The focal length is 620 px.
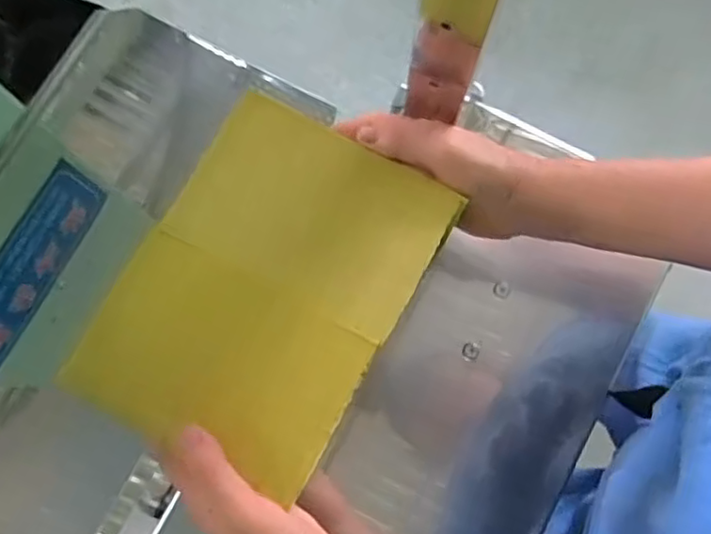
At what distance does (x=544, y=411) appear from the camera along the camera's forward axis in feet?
1.98

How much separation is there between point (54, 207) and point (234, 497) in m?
0.41

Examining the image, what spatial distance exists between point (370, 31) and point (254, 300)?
1145 mm

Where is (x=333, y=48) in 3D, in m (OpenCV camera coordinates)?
(-0.049, -0.483, 1.360)

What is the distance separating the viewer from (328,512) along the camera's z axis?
530 millimetres

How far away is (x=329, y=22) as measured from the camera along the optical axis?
4.512 ft

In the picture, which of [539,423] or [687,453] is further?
[539,423]

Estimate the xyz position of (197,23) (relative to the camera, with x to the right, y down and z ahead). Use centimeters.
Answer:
(-35.5, -54.5, 138.2)

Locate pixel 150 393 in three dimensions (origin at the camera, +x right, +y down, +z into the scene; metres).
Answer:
(-0.120, 0.074, 0.361)

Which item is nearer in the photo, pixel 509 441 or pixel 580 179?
pixel 580 179

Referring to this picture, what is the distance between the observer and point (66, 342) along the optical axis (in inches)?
28.92

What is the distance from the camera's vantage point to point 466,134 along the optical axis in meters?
0.40

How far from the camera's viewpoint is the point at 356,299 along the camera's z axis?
38.3 centimetres

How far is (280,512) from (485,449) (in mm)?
321

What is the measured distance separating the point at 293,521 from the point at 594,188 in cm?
27.2

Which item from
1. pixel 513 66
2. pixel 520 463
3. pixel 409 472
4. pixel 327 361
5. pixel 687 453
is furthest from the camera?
pixel 513 66

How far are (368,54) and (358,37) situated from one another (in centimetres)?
4.6

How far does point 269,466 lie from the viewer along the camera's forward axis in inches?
14.04

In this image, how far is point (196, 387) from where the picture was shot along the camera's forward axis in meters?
0.36

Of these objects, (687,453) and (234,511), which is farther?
(234,511)

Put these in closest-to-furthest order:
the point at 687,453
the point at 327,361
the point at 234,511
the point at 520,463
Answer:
the point at 687,453 < the point at 234,511 < the point at 327,361 < the point at 520,463

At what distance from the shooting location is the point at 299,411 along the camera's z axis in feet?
1.21

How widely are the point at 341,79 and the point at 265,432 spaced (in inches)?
43.68
